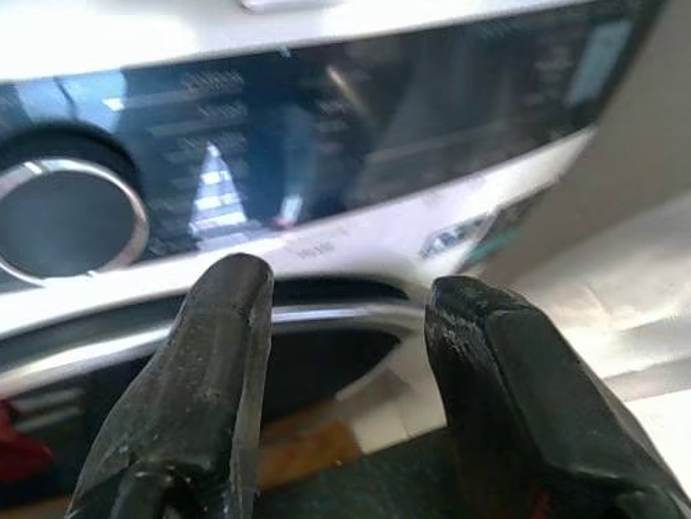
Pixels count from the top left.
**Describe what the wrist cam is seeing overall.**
The view is tilted and blurry, looking at the front of a white appliance that looks like a washer or dryer, with a dark glossy control panel and a knob. Two black gripper fingers reach in from the bottom, open, with nothing visible held between them. Part of a dark door with a shiny rim shows behind the fingers.

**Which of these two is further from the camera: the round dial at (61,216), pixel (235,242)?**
pixel (235,242)

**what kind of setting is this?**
Indoors, close up to a household appliance

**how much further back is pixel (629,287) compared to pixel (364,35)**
17 cm

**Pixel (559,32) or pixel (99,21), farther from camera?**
pixel (559,32)

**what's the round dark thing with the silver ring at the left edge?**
It's a control knob on the appliance's front panel.

